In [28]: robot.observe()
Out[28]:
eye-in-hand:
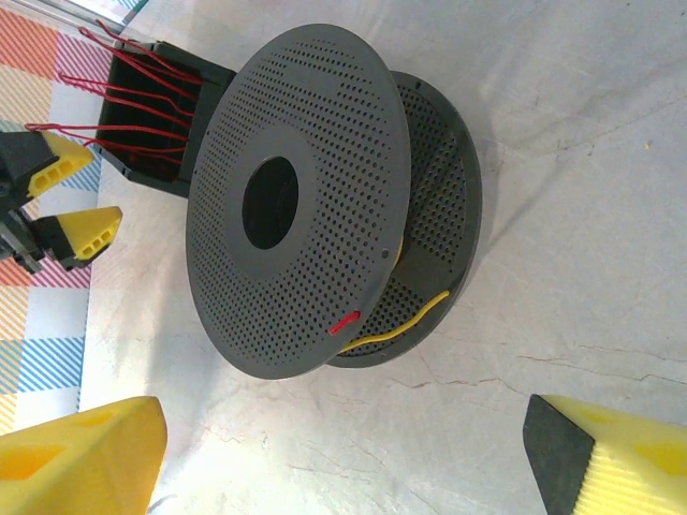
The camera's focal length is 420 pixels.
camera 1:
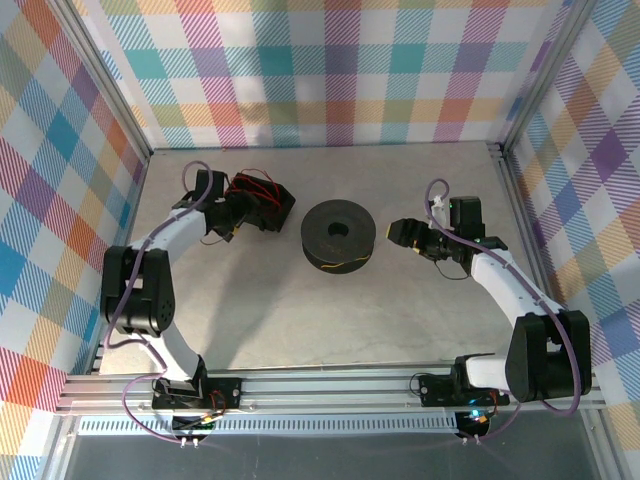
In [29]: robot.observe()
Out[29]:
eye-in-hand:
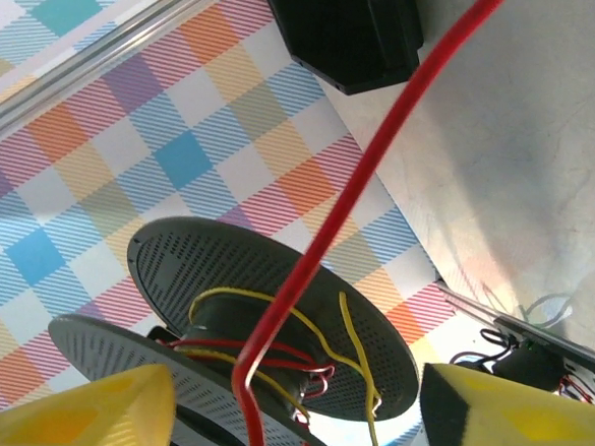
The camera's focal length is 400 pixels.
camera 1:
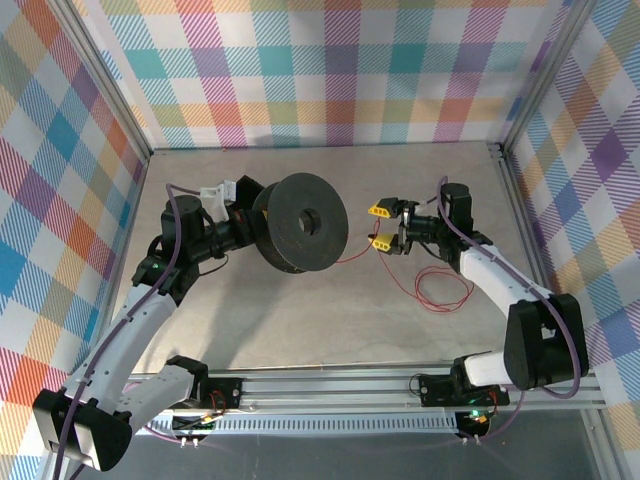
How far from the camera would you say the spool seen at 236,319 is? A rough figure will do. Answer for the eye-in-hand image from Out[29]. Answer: About 21 cm
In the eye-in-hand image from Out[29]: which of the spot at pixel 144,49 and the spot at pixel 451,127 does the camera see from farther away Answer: The spot at pixel 144,49
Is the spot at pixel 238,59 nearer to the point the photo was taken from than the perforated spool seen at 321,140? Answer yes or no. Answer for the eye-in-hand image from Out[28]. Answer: No
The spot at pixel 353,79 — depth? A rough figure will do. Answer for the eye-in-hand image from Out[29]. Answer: About 37 cm
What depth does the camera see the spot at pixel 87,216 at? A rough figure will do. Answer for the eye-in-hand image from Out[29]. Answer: About 78 cm
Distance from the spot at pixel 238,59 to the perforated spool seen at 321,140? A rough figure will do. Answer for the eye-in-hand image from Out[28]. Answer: About 26 cm
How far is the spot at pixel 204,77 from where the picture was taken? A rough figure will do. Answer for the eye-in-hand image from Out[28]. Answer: About 37 cm
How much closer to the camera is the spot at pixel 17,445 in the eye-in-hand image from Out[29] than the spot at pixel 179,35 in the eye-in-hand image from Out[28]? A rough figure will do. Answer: 47 cm
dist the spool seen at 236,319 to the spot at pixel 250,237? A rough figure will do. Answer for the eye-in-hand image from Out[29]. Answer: About 5 cm
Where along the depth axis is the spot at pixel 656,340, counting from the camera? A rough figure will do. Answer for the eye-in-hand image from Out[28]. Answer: About 16 cm
